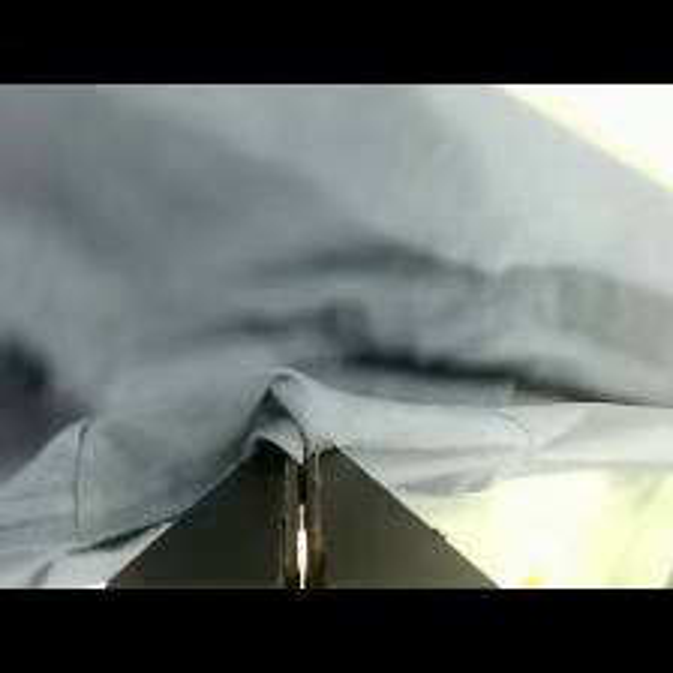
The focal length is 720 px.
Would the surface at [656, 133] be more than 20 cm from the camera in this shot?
Yes.
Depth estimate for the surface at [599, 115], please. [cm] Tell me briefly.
The depth of the surface at [599, 115] is 35.8 cm.
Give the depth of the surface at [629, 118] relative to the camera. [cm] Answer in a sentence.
Measured from the camera, the surface at [629, 118] is 37.4 cm away.
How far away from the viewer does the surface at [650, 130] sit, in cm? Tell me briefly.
The surface at [650, 130] sits 38.7 cm from the camera.
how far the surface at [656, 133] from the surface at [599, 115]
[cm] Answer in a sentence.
In the real scene, the surface at [656, 133] and the surface at [599, 115] are separated by 5.5 cm, point to point.
